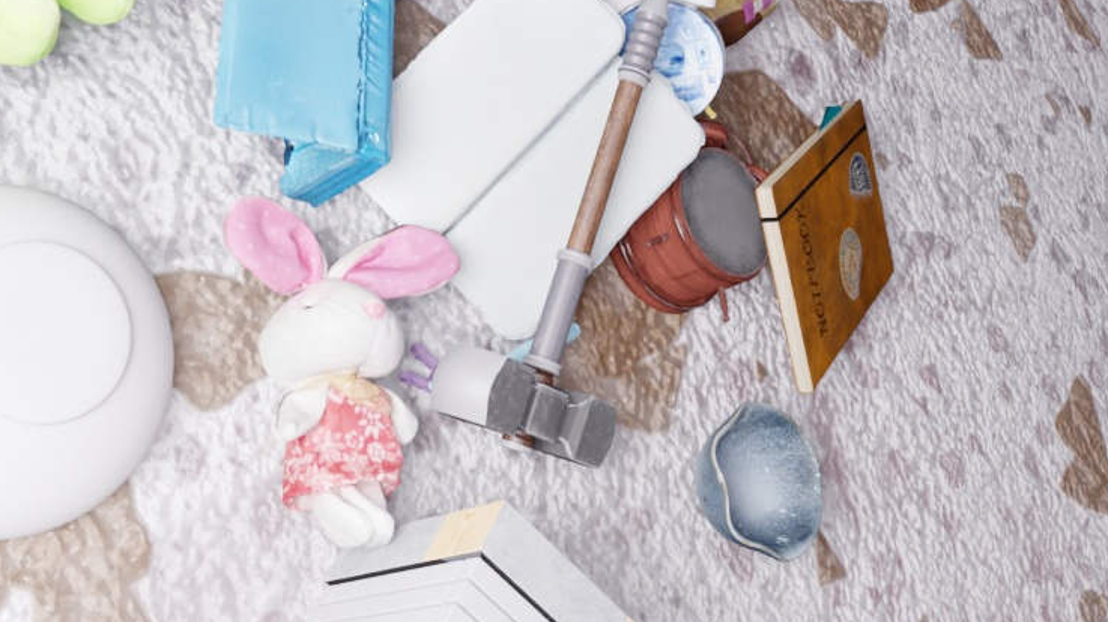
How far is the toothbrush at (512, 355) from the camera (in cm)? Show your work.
Edge pixels: (423, 365), (581, 333)
True size across the view ≈ 10.4 cm
Size in the image = √((581 − 423)² + (365 − 333)²) = 161 px
Focal length ≈ 1380 px
Depth = focal length × true size ÷ size in the image = 1380 × 10.4 ÷ 161 = 89.1 cm
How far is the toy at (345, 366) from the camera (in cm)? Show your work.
Edge pixels: (374, 237), (374, 546)
True size across the view ≈ 17.2 cm
Size in the image = 546 − 237 = 309 px
Depth = focal length × true size ÷ size in the image = 1380 × 17.2 ÷ 309 = 76.8 cm
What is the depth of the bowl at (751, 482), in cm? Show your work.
Edge pixels: (758, 402), (759, 553)
True size across the view ≈ 10.7 cm
Size in the image = √((759 − 758)² + (553 − 402)²) = 151 px
Depth = focal length × true size ÷ size in the image = 1380 × 10.7 ÷ 151 = 97.8 cm
